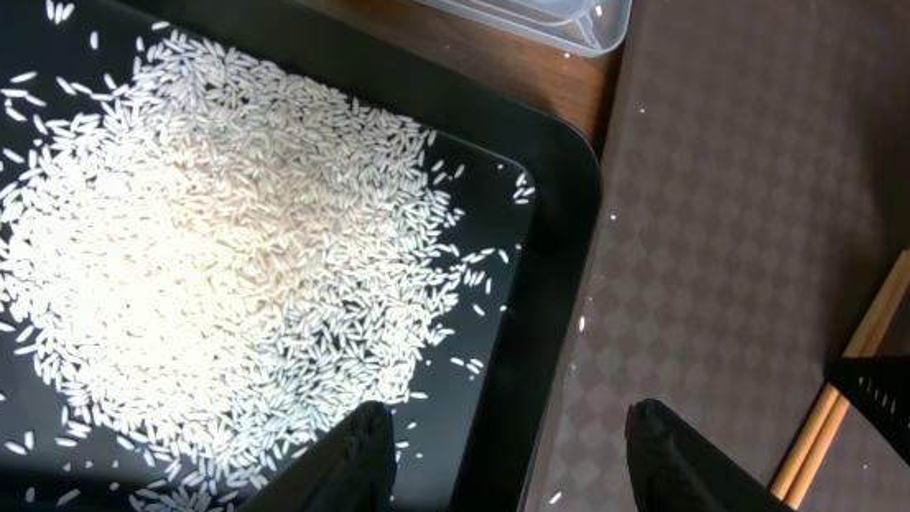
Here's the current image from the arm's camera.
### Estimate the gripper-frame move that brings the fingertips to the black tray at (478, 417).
You'd move 0.011 m left, 0.098 m down and 0.102 m forward.

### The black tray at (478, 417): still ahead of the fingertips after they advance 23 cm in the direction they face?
no

